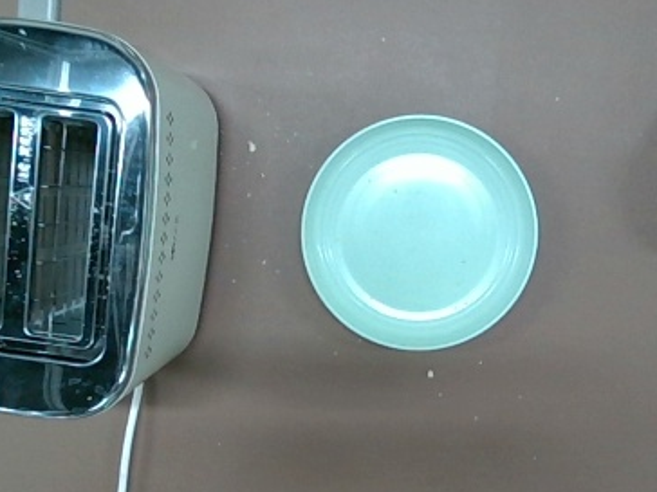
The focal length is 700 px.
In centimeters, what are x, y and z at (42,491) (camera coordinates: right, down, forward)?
(-26.6, 23.0, 65.7)

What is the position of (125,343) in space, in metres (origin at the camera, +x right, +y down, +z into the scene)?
(-0.129, 0.063, 0.452)

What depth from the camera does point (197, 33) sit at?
0.614 metres

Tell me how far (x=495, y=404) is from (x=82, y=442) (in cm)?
38.1

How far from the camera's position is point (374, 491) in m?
0.632

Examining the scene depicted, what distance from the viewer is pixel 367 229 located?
60.9cm

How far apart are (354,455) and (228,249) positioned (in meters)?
0.219

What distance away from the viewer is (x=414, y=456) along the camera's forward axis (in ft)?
2.055

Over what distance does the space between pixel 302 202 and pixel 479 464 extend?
0.937ft

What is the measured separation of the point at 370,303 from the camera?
0.611 m

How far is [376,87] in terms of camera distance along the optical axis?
60.5cm

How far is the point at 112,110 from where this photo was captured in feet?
1.435

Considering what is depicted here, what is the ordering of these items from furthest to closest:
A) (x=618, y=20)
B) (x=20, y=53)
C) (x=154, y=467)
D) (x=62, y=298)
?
1. (x=154, y=467)
2. (x=618, y=20)
3. (x=62, y=298)
4. (x=20, y=53)

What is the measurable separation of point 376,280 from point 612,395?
23.8 centimetres

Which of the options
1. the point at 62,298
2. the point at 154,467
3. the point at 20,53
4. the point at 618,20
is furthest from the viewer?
the point at 154,467

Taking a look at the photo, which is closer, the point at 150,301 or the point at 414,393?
the point at 150,301

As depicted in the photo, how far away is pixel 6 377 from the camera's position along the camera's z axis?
0.454m

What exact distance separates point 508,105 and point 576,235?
12.8 cm

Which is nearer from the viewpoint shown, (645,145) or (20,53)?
(20,53)

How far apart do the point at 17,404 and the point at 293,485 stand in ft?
0.899

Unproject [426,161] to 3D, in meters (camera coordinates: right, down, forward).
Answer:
(0.085, -0.072, 0.599)

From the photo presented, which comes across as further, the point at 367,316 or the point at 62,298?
the point at 367,316

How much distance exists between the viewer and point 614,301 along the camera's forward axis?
0.602 meters
